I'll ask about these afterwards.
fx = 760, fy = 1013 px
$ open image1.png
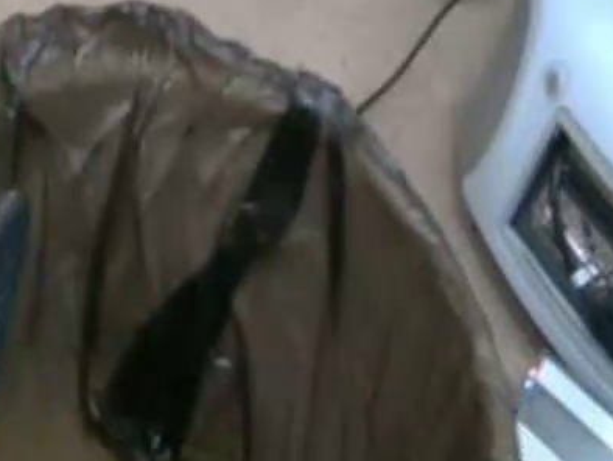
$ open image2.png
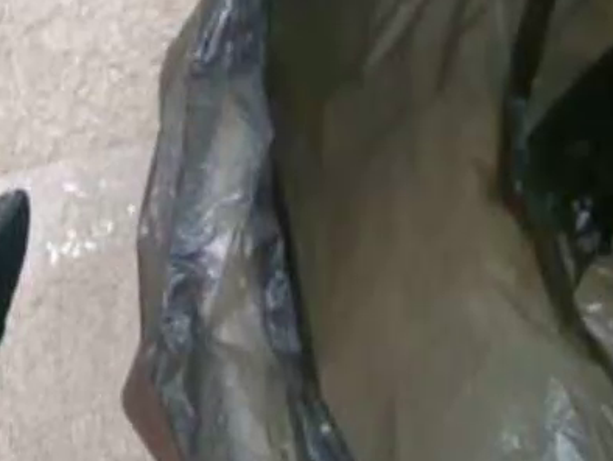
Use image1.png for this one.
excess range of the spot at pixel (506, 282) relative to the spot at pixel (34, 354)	373 mm
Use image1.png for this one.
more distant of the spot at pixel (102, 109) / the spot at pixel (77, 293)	The spot at pixel (77, 293)
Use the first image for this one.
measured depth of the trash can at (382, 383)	373 mm
